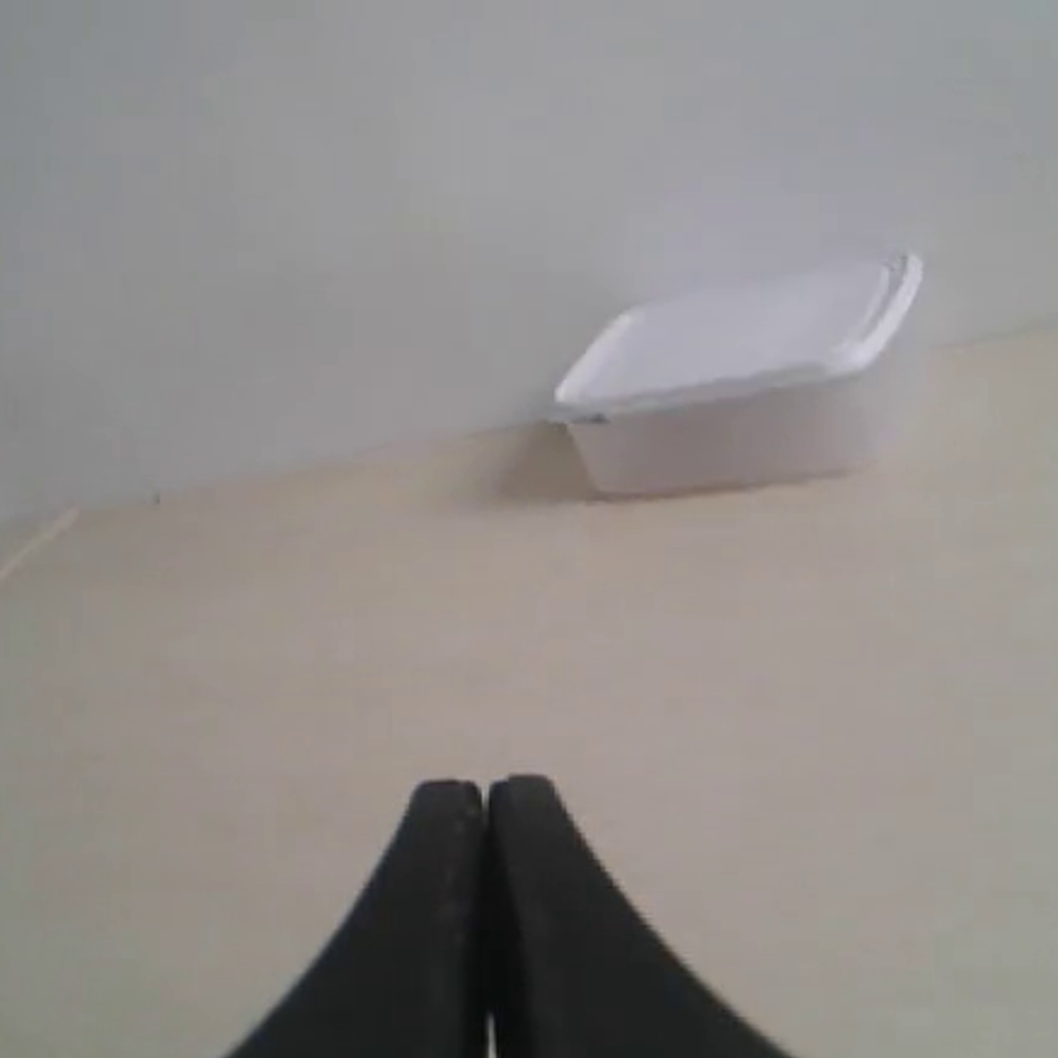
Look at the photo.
[request] Can I get the width of the white container? Round it. Use a full sentence.
[reply] The span of the white container from edge to edge is 18 centimeters.
[request] Depth of the white container from the viewer? Round it. Use a full sentence.
[reply] The white container sits 59 centimeters from the camera.
